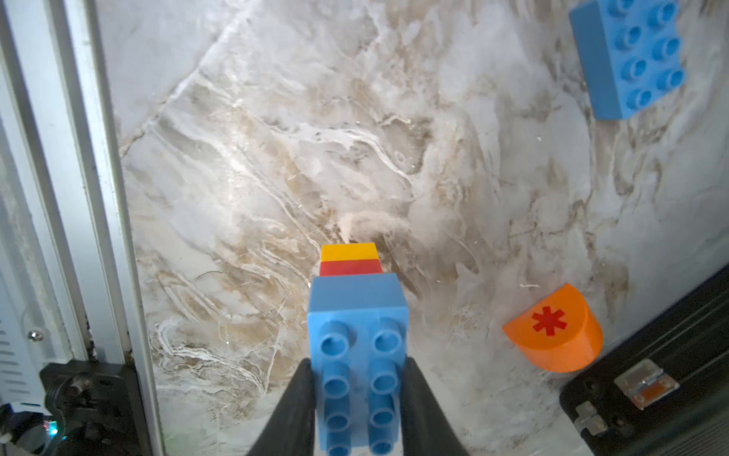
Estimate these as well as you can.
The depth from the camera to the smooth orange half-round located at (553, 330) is 197 millimeters.
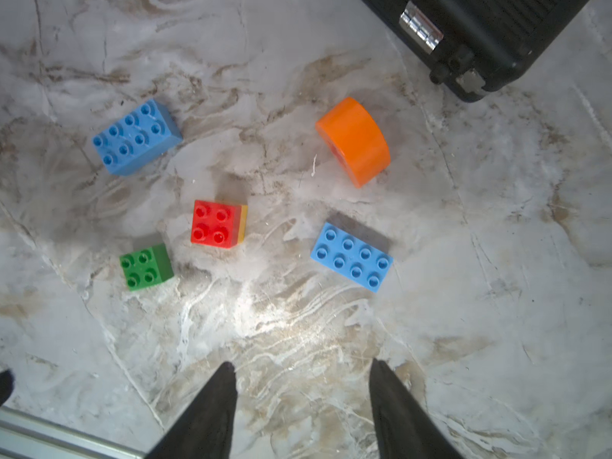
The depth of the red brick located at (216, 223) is 200 millimeters.
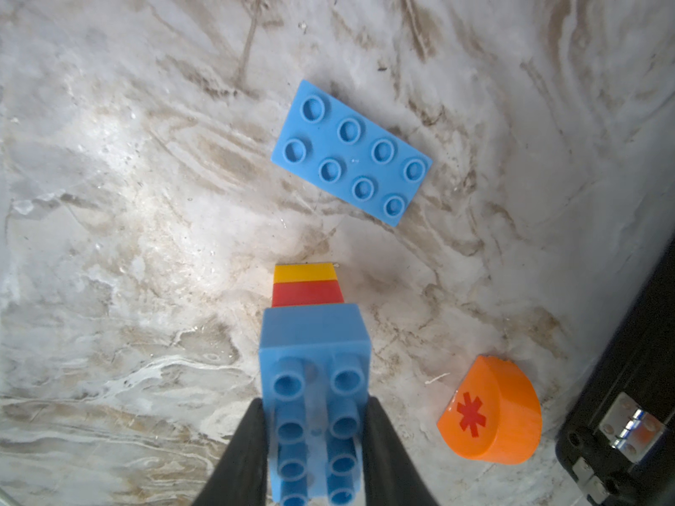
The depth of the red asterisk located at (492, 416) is 180 millimeters.
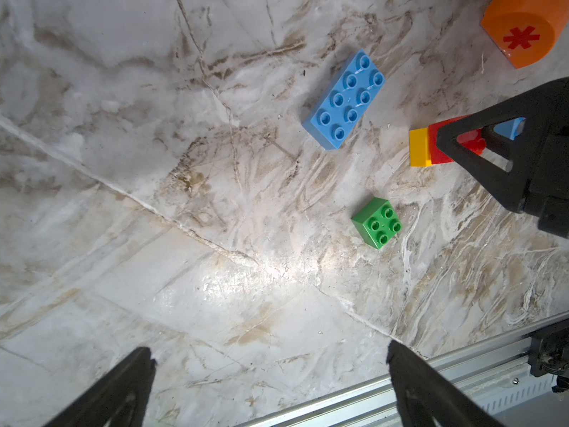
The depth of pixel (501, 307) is 325 millimeters.
